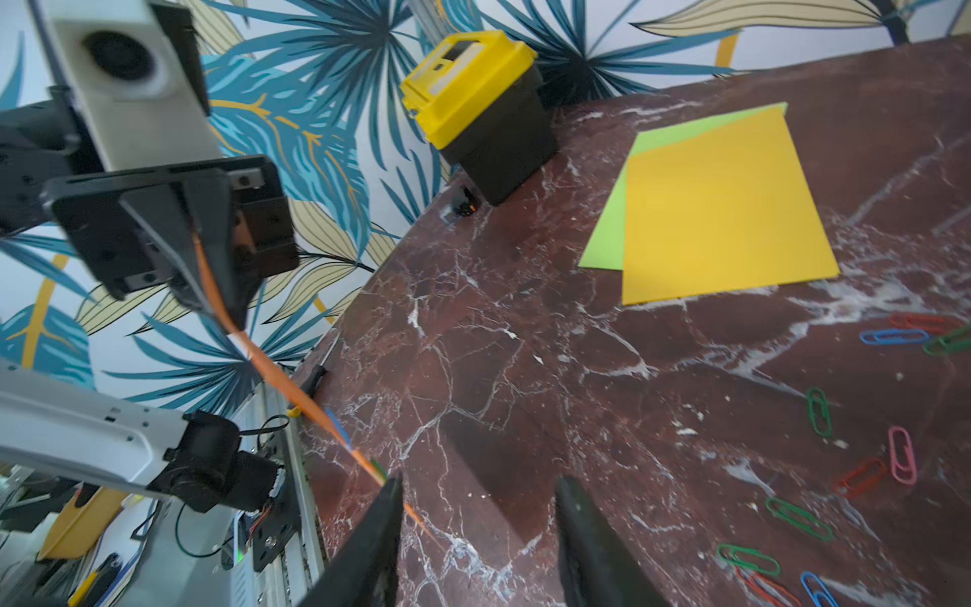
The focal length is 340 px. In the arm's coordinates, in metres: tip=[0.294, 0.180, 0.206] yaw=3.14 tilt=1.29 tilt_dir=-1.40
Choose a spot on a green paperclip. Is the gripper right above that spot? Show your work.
Green paperclip: pixel (810, 523)
Spot straight below the gripper: (643, 588)
Error right in the picture ≈ 0.098 m
Error up in the picture ≈ 0.021 m
Picture right, in the arm's axes = (cos(yaw), sin(yaw)) = (cos(3.14), sin(3.14)) = (-1.000, 0.002)
Picture up, in the arm's axes = (-sin(yaw), cos(yaw)) = (-0.002, -1.000)
Move = error right * picture right + error up * picture up = 0.098 * (-1.000, 0.002) + 0.021 * (-0.002, -1.000) = (-0.098, -0.021) m
New position = tip + move = (0.294, 0.180) + (-0.098, -0.021) = (0.196, 0.159) m
Distance to move = sqrt((-0.098)^2 + (-0.021)^2) = 0.100 m
Lined up (within 0.02 m)? 0.100 >= 0.02, so no
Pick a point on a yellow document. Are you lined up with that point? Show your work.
Yellow document: pixel (723, 218)
Spot straight below the gripper: (643, 588)
Error right in the picture ≈ 0.156 m
Error up in the picture ≈ 0.246 m
Picture right, in the arm's axes = (cos(yaw), sin(yaw)) = (cos(3.14), sin(3.14)) = (-1.000, 0.002)
Picture up, in the arm's axes = (-sin(yaw), cos(yaw)) = (-0.002, -1.000)
Move = error right * picture right + error up * picture up = 0.156 * (-1.000, 0.002) + 0.246 * (-0.002, -1.000) = (-0.156, -0.246) m
New position = tip + move = (0.294, 0.180) + (-0.156, -0.246) = (0.138, -0.066) m
Distance to move = sqrt((-0.156)^2 + (-0.246)^2) = 0.291 m
Lined up (within 0.02 m)? 0.291 >= 0.02, so no
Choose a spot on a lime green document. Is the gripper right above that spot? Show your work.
Lime green document: pixel (605, 247)
Spot straight below the gripper: (643, 588)
Error right in the picture ≈ 0.051 m (measured parallel to the ground, though from here the point appears left of the landing spot)
Error up in the picture ≈ 0.281 m
Picture right, in the arm's axes = (cos(yaw), sin(yaw)) = (cos(3.14), sin(3.14)) = (-1.000, 0.002)
Picture up, in the arm's axes = (-sin(yaw), cos(yaw)) = (-0.002, -1.000)
Move = error right * picture right + error up * picture up = 0.051 * (-1.000, 0.002) + 0.281 * (-0.002, -1.000) = (-0.052, -0.281) m
New position = tip + move = (0.294, 0.180) + (-0.052, -0.281) = (0.242, -0.101) m
Distance to move = sqrt((-0.052)^2 + (-0.281)^2) = 0.286 m
Lined up (within 0.02 m)? 0.286 >= 0.02, so no
